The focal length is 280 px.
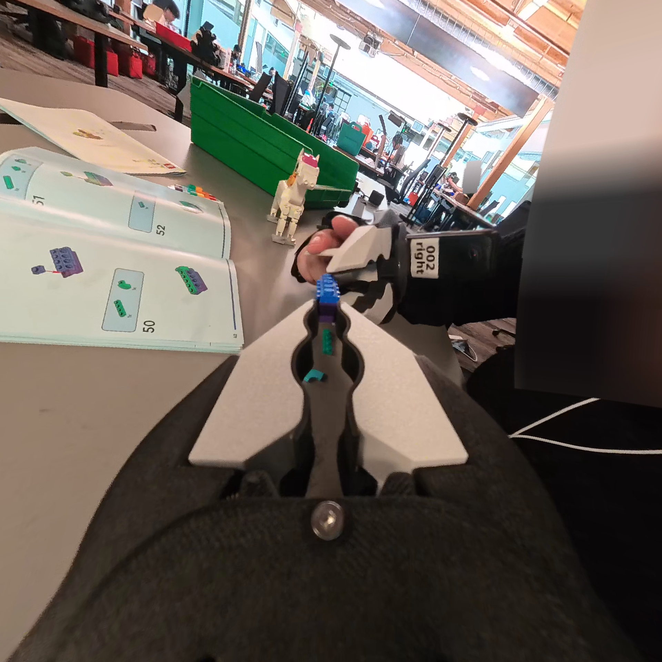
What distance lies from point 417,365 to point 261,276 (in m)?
0.24

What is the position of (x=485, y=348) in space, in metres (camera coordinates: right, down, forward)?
(1.396, 0.157, 2.507)

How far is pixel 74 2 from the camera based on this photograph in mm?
2102

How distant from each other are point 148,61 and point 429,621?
762.0cm

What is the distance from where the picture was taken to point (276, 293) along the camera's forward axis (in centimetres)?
28.6

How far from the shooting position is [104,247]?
0.677 ft

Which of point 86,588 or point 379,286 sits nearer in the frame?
point 86,588

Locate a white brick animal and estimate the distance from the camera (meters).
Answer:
(293,200), 0.361 meters

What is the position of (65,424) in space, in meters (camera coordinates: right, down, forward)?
(-0.124, 0.044, 0.130)

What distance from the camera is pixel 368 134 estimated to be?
4.25 meters

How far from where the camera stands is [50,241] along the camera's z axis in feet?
0.62

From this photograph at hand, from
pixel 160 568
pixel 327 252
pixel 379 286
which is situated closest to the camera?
pixel 160 568

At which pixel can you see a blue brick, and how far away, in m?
(327, 290), 0.136 m

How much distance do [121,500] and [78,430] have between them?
107mm

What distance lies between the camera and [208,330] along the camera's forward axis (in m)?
0.20

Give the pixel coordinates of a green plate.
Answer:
(327, 342)

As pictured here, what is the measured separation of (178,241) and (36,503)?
0.720 feet

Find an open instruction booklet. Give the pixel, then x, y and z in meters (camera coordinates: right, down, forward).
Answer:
[107,272], at (-0.156, -0.041, 0.194)

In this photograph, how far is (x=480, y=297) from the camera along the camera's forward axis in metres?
0.36

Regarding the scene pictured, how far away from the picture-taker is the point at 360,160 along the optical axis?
349.8 centimetres

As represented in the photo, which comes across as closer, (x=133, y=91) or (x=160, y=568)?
(x=160, y=568)

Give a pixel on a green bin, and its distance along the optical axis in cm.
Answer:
(258, 139), 47.6 cm
